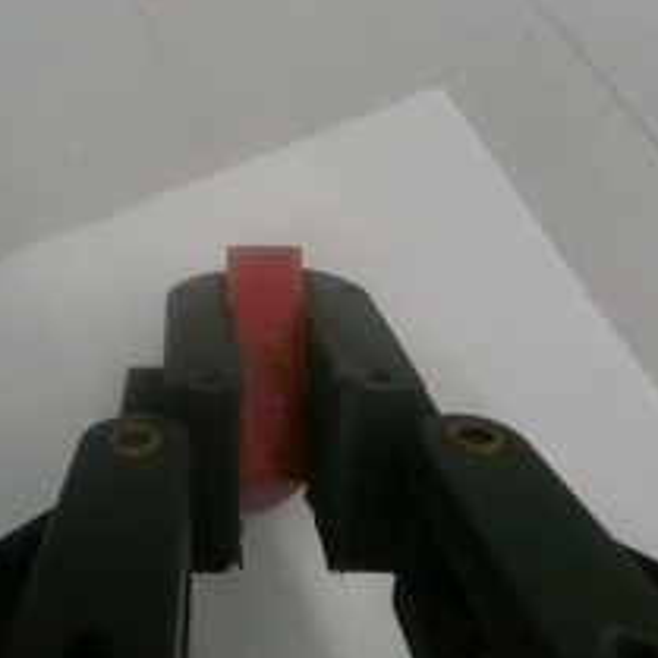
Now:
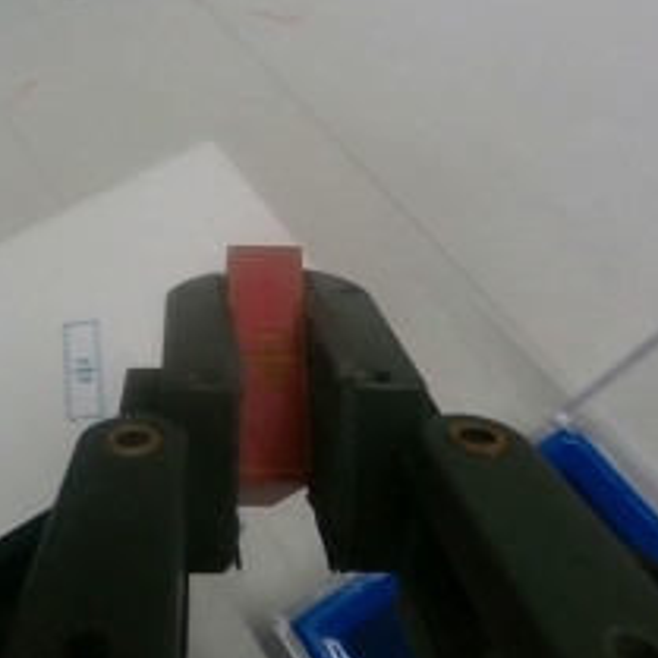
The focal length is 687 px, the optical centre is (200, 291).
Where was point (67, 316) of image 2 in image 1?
hidden
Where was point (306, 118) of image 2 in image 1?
[583, 67]
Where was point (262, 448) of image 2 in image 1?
on the gripper
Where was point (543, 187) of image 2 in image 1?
out of view
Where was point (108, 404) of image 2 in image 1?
hidden
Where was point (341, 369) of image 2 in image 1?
on the gripper
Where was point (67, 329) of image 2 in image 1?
hidden
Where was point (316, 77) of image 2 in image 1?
[598, 4]
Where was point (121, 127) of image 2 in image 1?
[306, 49]
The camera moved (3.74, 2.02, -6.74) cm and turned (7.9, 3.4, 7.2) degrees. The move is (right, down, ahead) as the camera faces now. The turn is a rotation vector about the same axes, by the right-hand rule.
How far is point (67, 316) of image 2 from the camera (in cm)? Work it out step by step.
Match in image 1: hidden, so can't triangulate
Depth by eye ≈ 20.2 cm
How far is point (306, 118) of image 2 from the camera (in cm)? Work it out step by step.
Match in image 1: (583, 67)
Lens distortion: small
Corrected for the turn = (583, 67) rotated by (-7.9, -3.4, -7.2) degrees = (495, 132)
Shift in x = 495 - 306 = 189 px
Pixels from centre = 495 - 200 = 295 px
Depth = (focal length · move right - pixels from centre · move ahead) / shift = (687 · 3.74 - 295 · (-6.74)) / 189 = (2569.38 - (-1988.3)) / 189 = 4557.68 / 189 = 24.1 cm
